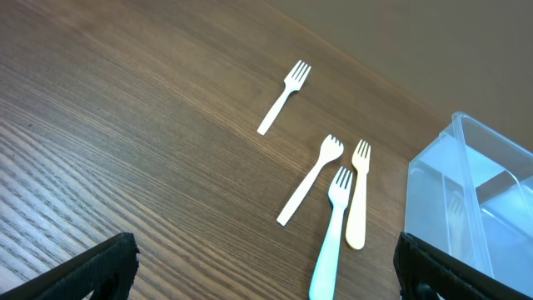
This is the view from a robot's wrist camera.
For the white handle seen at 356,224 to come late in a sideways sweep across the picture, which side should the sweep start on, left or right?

left

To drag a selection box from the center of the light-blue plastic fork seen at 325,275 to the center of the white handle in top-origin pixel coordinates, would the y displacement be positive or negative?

negative

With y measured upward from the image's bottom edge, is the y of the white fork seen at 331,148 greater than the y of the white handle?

yes

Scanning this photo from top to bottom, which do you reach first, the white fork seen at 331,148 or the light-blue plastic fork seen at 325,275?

the white fork

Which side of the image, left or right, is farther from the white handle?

left

